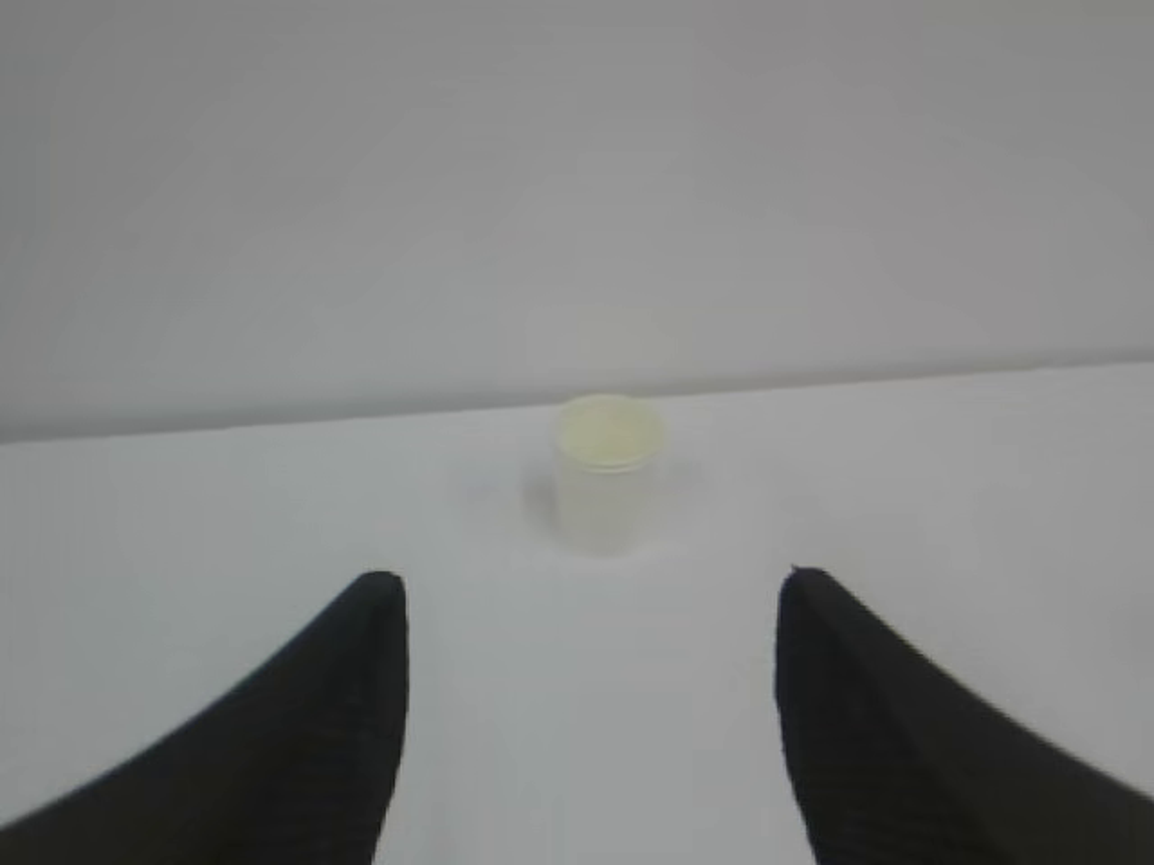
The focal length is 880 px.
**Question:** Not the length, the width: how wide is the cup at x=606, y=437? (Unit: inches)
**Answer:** 2.3 inches

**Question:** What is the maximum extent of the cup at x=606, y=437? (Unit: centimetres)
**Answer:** 10.0 centimetres

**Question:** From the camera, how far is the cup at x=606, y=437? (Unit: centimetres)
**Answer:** 56.1 centimetres

